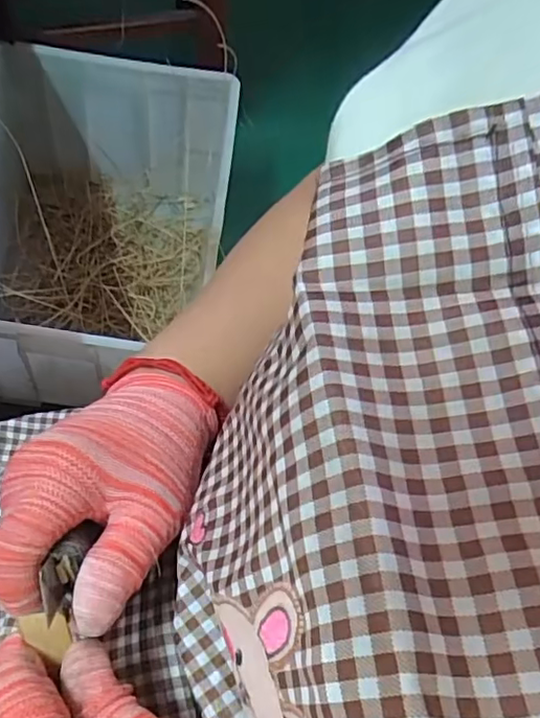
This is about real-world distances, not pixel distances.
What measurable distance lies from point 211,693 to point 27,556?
0.088 metres

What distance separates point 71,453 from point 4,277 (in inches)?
31.97

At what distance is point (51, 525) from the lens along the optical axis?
21.7 cm

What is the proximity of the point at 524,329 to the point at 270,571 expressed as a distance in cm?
9.7

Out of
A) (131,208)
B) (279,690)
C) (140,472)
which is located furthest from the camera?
(131,208)

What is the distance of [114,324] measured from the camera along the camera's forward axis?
102.0 cm

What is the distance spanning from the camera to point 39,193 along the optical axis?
3.450 ft

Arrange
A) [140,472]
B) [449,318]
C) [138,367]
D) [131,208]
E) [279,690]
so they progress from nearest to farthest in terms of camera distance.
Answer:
1. [279,690]
2. [449,318]
3. [140,472]
4. [138,367]
5. [131,208]

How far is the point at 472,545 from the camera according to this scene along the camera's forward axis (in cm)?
14.5

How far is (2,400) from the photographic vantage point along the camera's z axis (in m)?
0.959

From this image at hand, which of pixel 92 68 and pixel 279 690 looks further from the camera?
pixel 92 68

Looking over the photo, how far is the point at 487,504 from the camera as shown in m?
0.152

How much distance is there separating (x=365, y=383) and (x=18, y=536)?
0.472 feet

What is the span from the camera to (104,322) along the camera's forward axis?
1.011m

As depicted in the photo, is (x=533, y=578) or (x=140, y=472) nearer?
(x=533, y=578)

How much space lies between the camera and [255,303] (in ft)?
1.147

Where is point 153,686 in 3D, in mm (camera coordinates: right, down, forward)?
(-51, 145, 244)

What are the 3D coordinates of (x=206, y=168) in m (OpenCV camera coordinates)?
(-0.112, -0.311, 1.071)

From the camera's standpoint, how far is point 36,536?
21.2 cm

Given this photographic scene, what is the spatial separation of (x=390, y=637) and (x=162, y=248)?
3.333 feet

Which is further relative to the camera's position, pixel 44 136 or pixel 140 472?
pixel 44 136

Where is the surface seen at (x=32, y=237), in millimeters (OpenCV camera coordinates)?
(-413, -206, 1048)

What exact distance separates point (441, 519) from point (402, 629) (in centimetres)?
3.4
